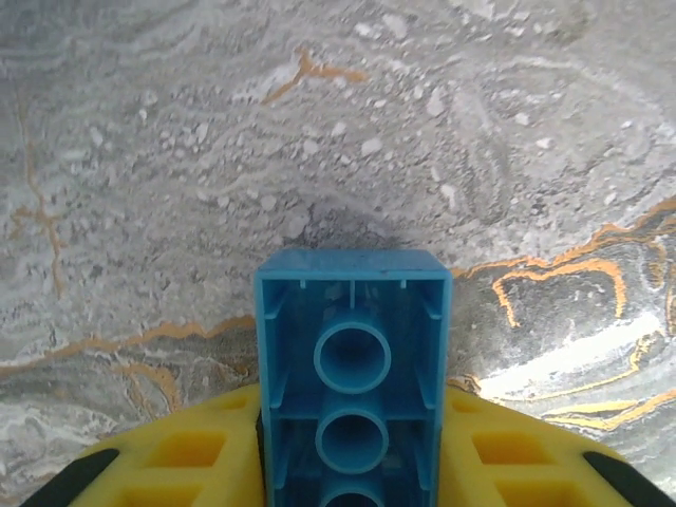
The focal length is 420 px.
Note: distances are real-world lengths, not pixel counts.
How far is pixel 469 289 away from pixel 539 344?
0.83 inches

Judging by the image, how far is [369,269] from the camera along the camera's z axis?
0.070m

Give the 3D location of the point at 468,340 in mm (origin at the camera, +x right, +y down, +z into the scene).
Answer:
(28, 20, 94)

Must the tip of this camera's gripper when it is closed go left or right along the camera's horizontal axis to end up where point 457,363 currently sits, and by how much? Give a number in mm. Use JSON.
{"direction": "right", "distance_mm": 25}

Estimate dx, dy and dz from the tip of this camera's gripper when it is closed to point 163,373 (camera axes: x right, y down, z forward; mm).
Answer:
(-43, -8, 2)

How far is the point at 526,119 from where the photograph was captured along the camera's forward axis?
85 millimetres

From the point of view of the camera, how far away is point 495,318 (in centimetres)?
9.3

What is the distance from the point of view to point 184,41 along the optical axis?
83 millimetres

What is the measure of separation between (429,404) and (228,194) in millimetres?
58

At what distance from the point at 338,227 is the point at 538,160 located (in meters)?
0.044

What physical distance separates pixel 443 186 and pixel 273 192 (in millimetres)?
36

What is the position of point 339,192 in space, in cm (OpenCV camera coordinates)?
(-0.1, -1.3, 8.8)

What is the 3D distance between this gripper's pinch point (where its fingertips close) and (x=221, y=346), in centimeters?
3.2

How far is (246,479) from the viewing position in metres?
0.066

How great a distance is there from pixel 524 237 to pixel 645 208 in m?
0.027

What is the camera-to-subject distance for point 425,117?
0.085 metres

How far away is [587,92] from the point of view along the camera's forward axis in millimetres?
84

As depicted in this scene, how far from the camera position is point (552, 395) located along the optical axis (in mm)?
96

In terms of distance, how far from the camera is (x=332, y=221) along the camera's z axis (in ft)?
0.292

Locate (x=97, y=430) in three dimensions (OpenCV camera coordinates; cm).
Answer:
(-5.9, 4.2, 9.8)

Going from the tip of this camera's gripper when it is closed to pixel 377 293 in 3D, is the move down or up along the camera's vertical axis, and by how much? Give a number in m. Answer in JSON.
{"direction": "up", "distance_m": 0.027}

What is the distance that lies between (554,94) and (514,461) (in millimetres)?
71
